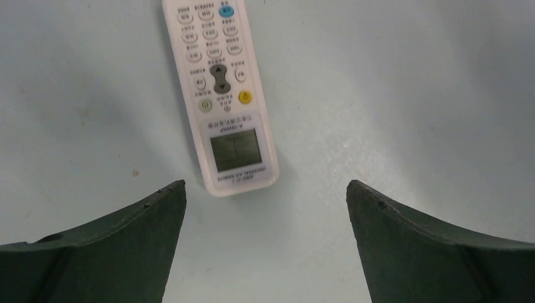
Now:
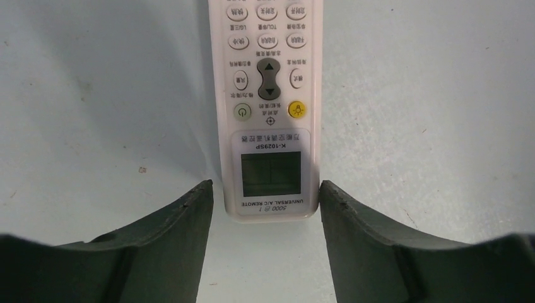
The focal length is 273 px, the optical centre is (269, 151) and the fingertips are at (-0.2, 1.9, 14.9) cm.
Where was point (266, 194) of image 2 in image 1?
[235, 167]
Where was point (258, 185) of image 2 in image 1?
[228, 161]
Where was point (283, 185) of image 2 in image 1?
[247, 157]
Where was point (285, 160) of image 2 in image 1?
[244, 137]
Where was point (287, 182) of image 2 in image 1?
[250, 155]
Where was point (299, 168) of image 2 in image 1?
[257, 141]
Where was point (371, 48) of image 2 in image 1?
[294, 50]
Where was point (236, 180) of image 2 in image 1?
[209, 160]
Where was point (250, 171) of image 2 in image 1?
[220, 151]
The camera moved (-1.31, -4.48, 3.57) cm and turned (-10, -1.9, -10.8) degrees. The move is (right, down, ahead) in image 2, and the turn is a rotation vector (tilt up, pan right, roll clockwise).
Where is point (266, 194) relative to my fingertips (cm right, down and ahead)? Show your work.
Same point in image 1: (235, 167)
Lens distortion: small
With the camera's turn undone = (235, 167) rotated by (10, 1.9, 10.8) degrees = (246, 114)
Shift in y = 114 - 194 = -80 px
Pixels from centre = 114 - 151 = -37 px
Depth = (focal length * move down - pixels from centre * move ahead) / shift = (273 * (-4.48) - (-37) * 3.57) / (-80) = (-1223.04 - (-132.09)) / (-80) = -1090.95 / (-80) = 13.6 cm
Right of the camera = (x - centre x) * depth / focal length = (266 - 269) * 13.6 / 273 = -0.1 cm
Down from the camera = (y - centre y) * depth / focal length = (194 - 151) * 13.6 / 273 = 2.1 cm
Offset = (right, down, depth) - fingertips = (-0.1, 2.1, 13.6) - (-0.2, 1.9, 14.9) = (0.1, 0.2, -1.3) cm
Is that point where the fingertips would close? yes
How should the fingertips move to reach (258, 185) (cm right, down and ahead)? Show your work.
Same point in image 1: (228, 161)
Lens distortion: small
With the camera's turn undone = (228, 161) rotated by (10, 1.9, 10.8) degrees = (240, 106)
Shift in y = 106 - 185 = -79 px
Pixels from centre = 106 - 151 = -45 px
Depth = (focal length * move down - pixels from centre * move ahead) / shift = (273 * (-4.48) - (-45) * 3.57) / (-79) = (-1223.04 - (-160.65)) / (-79) = -1062.39 / (-79) = 13.4 cm
Right of the camera = (x - centre x) * depth / focal length = (258 - 269) * 13.4 / 273 = -0.5 cm
Down from the camera = (y - centre y) * depth / focal length = (185 - 151) * 13.4 / 273 = 1.7 cm
Offset = (right, down, depth) - fingertips = (-0.5, 1.7, 13.4) - (-0.2, 1.9, 14.9) = (-0.3, -0.2, -1.5) cm
Is that point where the fingertips would close? maybe
